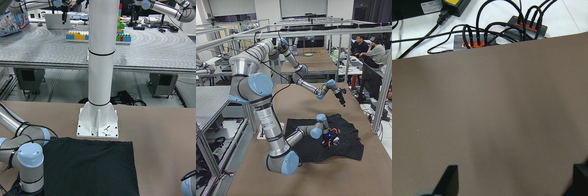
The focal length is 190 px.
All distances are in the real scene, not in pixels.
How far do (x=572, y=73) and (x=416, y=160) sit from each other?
0.260 meters

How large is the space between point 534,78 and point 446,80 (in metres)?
0.137

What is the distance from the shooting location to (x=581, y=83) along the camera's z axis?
29.4 cm

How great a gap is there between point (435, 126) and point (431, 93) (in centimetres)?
5.2

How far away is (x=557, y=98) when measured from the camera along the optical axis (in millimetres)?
284

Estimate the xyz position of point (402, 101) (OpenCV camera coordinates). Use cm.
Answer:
(-12.5, 0.4, 27.8)

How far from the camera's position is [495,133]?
0.257 m

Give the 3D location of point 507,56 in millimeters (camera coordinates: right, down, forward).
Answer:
(30, -70, 319)

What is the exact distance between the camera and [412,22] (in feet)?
1.491

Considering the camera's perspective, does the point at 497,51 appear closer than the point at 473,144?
No

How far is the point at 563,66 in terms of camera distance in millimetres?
309

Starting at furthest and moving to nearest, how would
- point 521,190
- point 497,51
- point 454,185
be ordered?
point 497,51 > point 521,190 > point 454,185

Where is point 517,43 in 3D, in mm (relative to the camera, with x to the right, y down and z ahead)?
(49, -96, 332)

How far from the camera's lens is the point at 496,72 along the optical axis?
30.5 cm

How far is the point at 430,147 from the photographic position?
0.247m

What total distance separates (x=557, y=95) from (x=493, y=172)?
0.149 m

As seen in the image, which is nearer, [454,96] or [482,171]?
[482,171]

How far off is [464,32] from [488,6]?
0.170 m

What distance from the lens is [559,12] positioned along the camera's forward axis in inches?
17.27

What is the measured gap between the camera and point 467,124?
262 mm

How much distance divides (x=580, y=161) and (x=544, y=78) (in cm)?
13.3

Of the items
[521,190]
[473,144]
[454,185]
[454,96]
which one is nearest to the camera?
[454,185]

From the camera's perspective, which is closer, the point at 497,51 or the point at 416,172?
the point at 416,172
